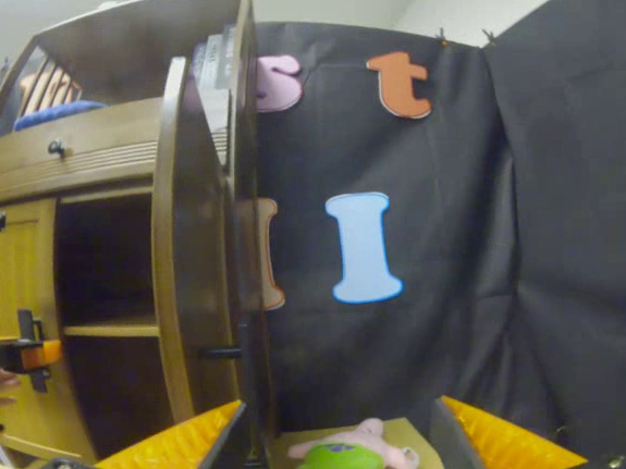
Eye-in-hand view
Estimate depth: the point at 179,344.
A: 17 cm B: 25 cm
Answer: A
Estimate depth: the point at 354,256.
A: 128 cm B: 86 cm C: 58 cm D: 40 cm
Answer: B
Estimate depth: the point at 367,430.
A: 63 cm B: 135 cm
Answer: A
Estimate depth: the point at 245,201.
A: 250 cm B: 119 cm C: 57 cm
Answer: C
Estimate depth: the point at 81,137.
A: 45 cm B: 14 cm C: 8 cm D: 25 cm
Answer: A
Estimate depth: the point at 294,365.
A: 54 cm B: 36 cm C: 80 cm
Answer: C
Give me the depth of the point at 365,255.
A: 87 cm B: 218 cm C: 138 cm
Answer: A
